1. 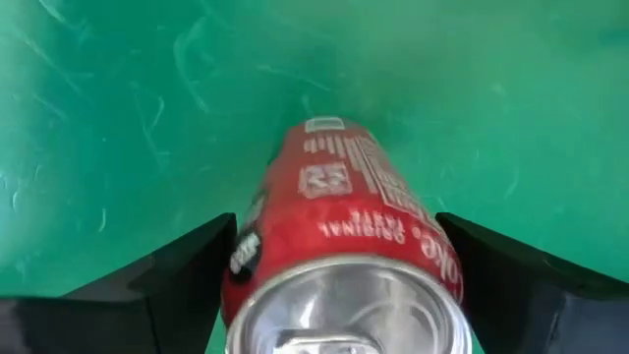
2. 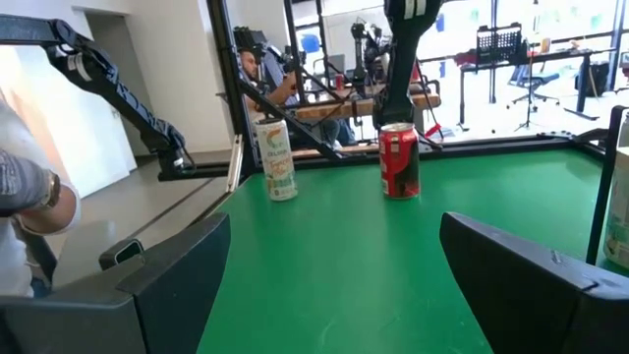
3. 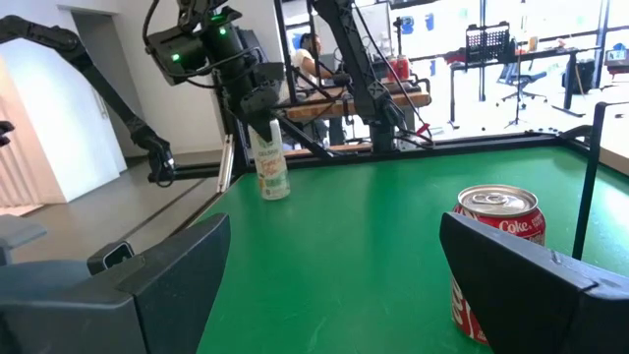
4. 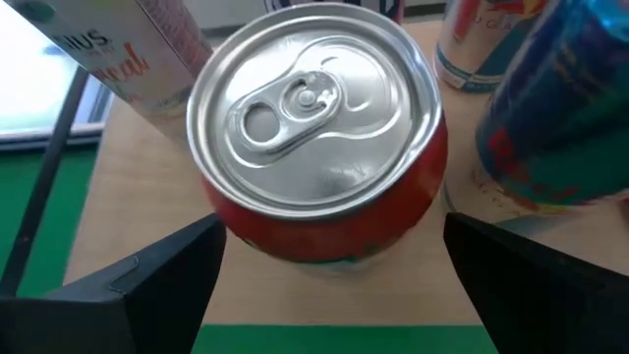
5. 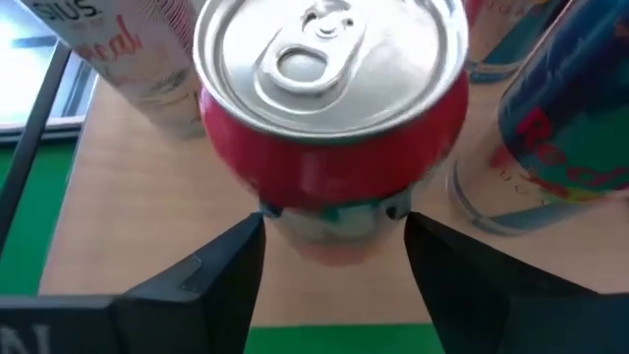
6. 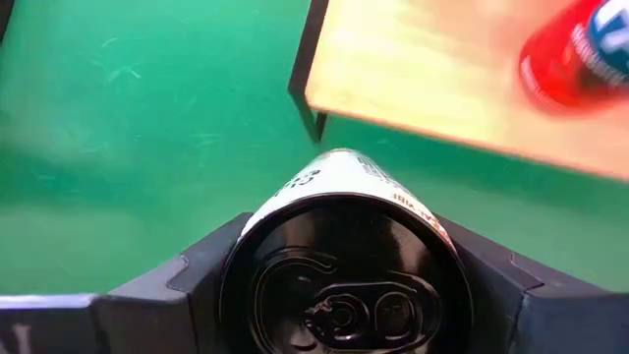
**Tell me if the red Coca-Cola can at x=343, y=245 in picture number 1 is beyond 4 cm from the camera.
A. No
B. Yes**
B

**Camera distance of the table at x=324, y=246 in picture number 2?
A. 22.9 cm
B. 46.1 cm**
B

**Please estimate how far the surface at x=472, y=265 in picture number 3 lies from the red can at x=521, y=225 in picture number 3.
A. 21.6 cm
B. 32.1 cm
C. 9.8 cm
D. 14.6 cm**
D

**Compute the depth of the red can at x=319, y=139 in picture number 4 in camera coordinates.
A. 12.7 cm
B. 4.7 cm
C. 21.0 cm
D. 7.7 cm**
D

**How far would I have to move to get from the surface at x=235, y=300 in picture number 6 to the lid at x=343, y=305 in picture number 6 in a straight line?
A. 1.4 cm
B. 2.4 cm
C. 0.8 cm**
B

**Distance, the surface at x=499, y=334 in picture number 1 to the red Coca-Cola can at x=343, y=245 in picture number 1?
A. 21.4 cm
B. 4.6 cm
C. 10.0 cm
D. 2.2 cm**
B

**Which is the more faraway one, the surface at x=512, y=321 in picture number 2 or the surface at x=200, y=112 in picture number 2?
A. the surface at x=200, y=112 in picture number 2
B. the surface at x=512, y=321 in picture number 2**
A

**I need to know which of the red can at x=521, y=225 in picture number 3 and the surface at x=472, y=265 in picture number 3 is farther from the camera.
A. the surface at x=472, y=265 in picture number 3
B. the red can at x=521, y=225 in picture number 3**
B

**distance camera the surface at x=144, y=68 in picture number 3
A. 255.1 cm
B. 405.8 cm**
B

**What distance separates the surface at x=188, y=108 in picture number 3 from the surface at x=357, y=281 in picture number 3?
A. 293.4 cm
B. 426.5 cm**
B

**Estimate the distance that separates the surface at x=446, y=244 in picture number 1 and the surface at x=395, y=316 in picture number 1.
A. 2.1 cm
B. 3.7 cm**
A

